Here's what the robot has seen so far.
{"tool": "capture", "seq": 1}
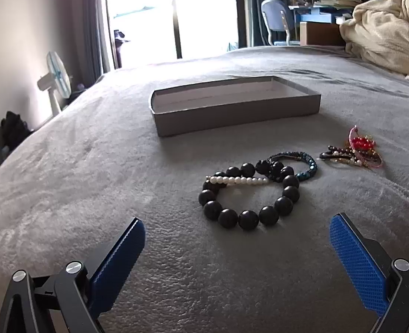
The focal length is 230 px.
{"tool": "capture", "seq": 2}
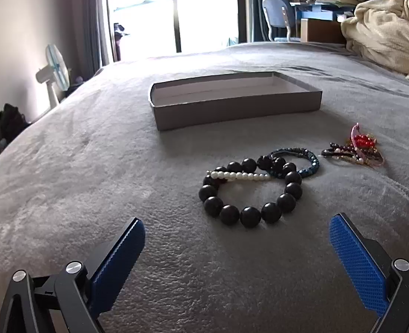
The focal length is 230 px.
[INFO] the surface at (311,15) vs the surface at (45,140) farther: The surface at (311,15).
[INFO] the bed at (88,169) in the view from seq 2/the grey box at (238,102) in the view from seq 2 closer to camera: The bed.
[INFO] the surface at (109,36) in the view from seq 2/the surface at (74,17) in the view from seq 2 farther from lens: The surface at (109,36) in the view from seq 2.
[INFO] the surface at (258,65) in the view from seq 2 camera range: 29 inches.
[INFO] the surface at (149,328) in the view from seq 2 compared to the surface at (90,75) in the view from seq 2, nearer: The surface at (149,328) in the view from seq 2.
